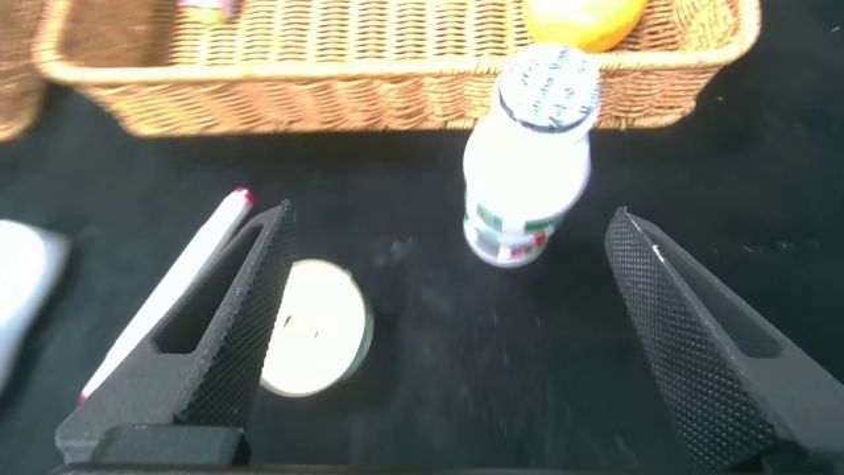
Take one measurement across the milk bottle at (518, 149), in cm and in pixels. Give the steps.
True size ≈ 4.9 cm
Edge pixels: (473, 128), (587, 181)
Size in pixels = √((587 − 473)² + (181 − 128)²) = 126 px
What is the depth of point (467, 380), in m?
0.244
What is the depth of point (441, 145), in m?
0.282
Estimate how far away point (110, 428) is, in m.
0.065
